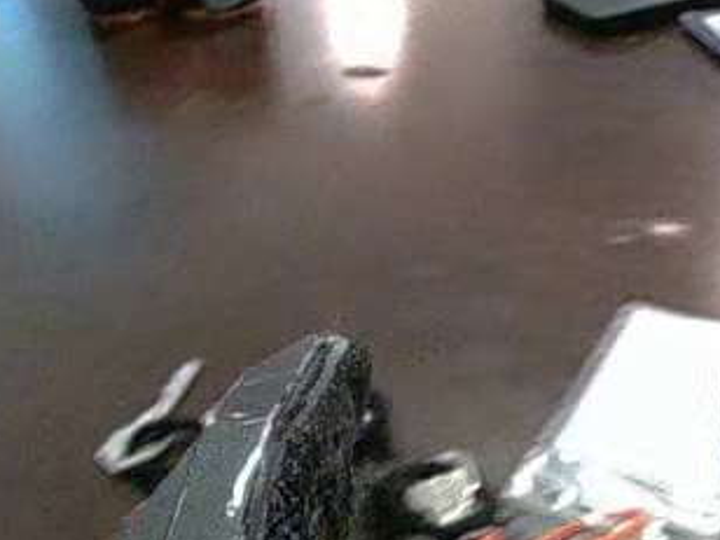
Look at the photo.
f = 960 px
Find out if the spot at [620, 461] is farther than 0.45 m from the camera
(yes/no)
Answer:
no
Need to know the nearer one: the spot at [688, 307] or the spot at [309, 389].
Answer:
the spot at [309, 389]
camera to the spot at [641, 160] longer than camera to the spot at [435, 471]? (yes/no)
Answer:
yes
